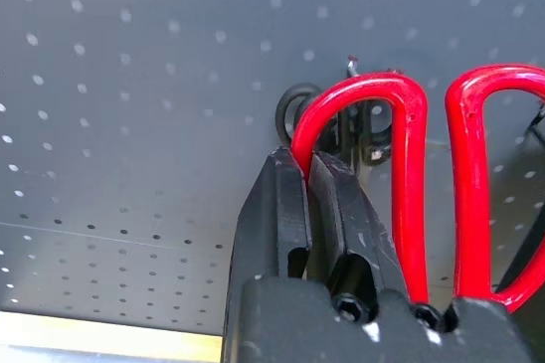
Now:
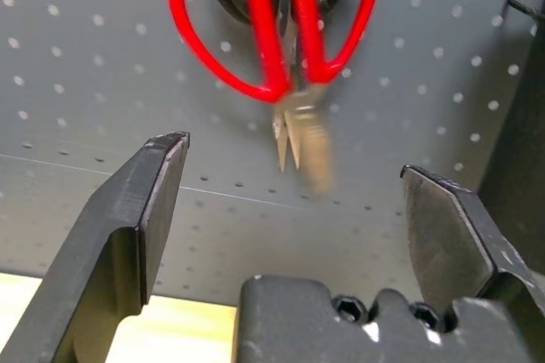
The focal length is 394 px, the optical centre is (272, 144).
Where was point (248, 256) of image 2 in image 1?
hidden
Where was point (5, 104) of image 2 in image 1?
[44, 189]
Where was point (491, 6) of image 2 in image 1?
[516, 131]
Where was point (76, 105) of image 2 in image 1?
[115, 192]
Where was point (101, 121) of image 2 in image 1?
[139, 205]
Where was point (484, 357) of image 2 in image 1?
on the gripper
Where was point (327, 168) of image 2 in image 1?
hidden
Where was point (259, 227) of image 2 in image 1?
hidden
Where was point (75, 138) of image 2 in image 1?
[111, 217]
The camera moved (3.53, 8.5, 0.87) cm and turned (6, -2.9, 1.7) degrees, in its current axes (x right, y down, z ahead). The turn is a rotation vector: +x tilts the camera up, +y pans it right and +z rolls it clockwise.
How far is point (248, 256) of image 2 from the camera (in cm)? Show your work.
In image 1: hidden, so can't triangulate
Depth ≈ 31.5 cm
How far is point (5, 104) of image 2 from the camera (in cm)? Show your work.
In image 1: (44, 189)
Lens distortion: small
Without the rotation = (44, 189) rotated by (-6, 2.9, -1.7) degrees = (68, 236)
Parallax in y = 236 − 104 = 132 px
Pixels from centre = 236 − 144 = 92 px
Depth = (focal length × move down − pixels from centre × move ahead) ÷ parallax = (394 × 8.5 − 92 × 0.87) ÷ 132 = (3349 − 80.04) ÷ 132 = 3268.96 ÷ 132 = 24.8 cm
